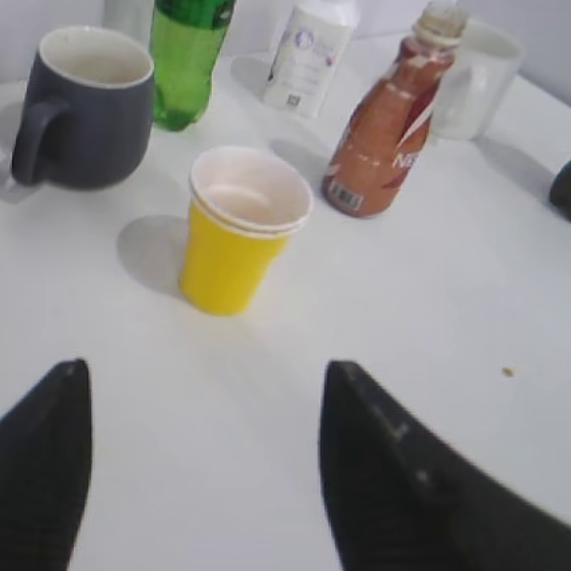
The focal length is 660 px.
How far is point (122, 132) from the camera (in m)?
0.434
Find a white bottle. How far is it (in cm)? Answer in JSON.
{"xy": [312, 40], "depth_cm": 56.2}
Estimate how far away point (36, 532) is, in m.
0.086
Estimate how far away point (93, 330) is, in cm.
36.7
